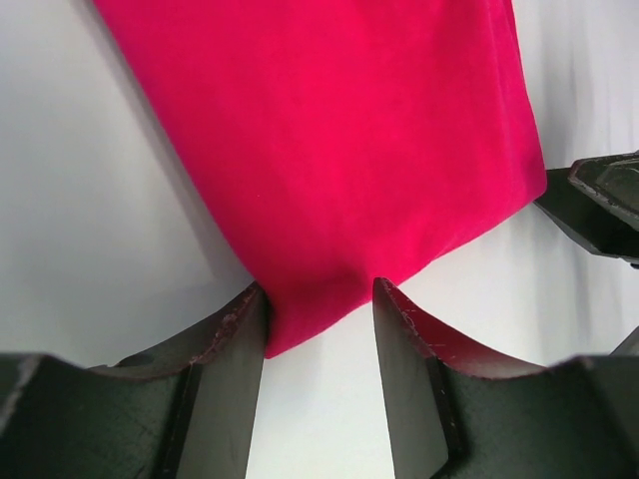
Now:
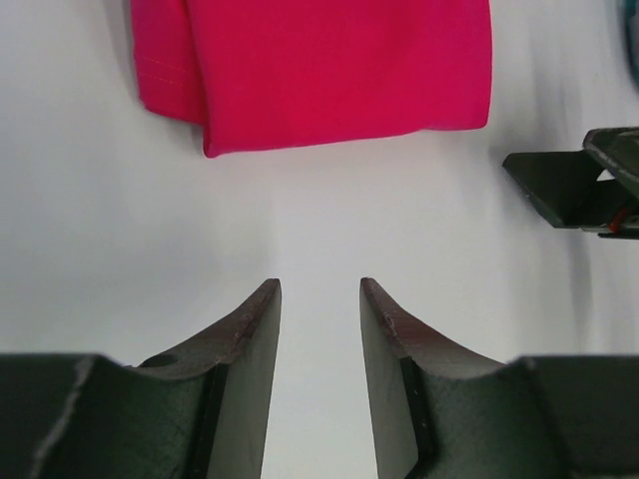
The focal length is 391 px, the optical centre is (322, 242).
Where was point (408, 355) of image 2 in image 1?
on the gripper
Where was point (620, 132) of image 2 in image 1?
moved
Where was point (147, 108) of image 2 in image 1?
out of view
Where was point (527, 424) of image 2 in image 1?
on the gripper
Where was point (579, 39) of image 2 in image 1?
out of view
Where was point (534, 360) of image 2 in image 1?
on the gripper
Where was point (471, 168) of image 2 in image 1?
hidden
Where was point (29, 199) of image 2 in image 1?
out of view
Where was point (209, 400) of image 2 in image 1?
on the gripper
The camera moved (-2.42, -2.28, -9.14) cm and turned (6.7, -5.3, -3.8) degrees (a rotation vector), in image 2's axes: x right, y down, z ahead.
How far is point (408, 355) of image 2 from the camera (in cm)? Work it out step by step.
Match in image 1: it moves with the camera, so can't triangulate
Depth ≈ 7.7 cm
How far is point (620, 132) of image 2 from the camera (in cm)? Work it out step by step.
Match in image 1: it moved, so can't triangulate
Depth ≈ 22.7 cm
